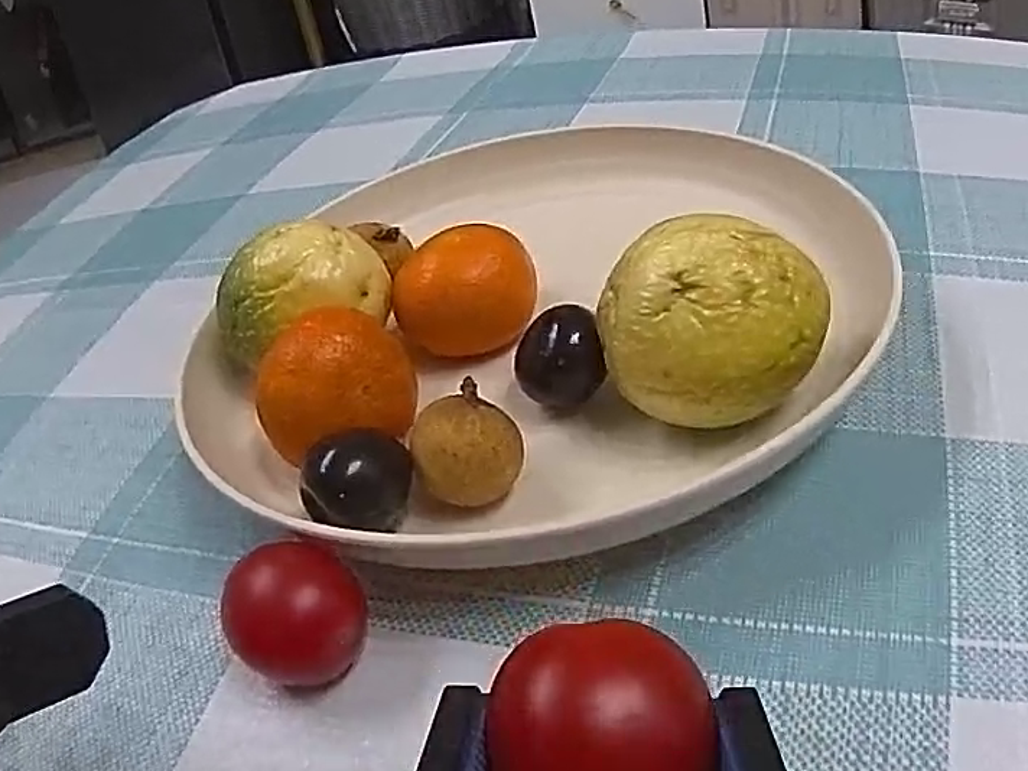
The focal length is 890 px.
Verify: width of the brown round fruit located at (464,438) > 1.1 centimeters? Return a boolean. true
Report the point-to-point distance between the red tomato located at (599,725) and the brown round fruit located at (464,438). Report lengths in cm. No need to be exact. Roughly 10 centimeters.
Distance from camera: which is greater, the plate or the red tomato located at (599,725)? The plate is the farther one.
